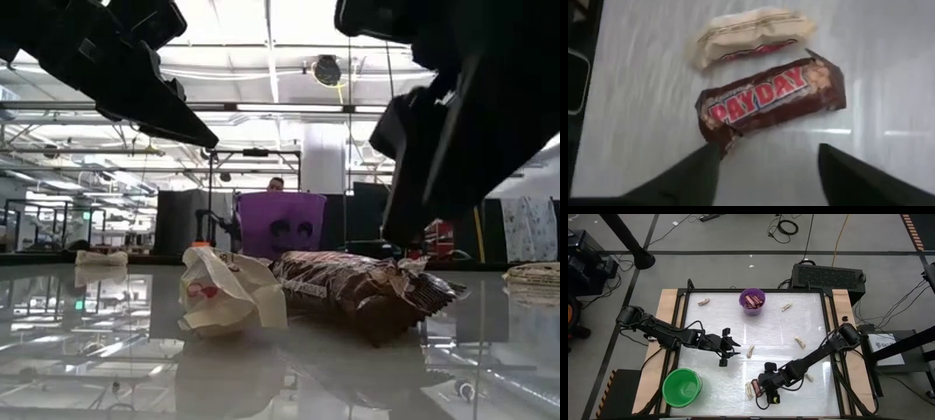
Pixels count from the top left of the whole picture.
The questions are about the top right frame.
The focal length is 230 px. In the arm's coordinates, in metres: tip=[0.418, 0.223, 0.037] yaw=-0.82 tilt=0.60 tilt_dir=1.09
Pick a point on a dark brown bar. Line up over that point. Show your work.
Dark brown bar: pixel (769, 99)
Where the gripper would land: (779, 152)
Error right in the image ≈ -0.002 m
Error up in the image ≈ 0.028 m
Image right, in the arm's axes = (cos(yaw), sin(yaw)) = (cos(-0.82), sin(-0.82)) = (0.682, -0.731)
Image up, in the arm's axes = (-sin(yaw), cos(yaw)) = (0.731, 0.682)
Move = error right × image right + error up × image up = -0.002 × (0.682, -0.731) + 0.028 × (0.731, 0.682) = (0.019, 0.021) m
Goal = tip + move = (0.418, 0.223) + (0.019, 0.021) = (0.437, 0.244) m
Length of the move = √(0.019² + 0.021²) = 0.028 m
Lined up to begin with (within 0.02 m)? 0.028 ≥ 0.02, so no
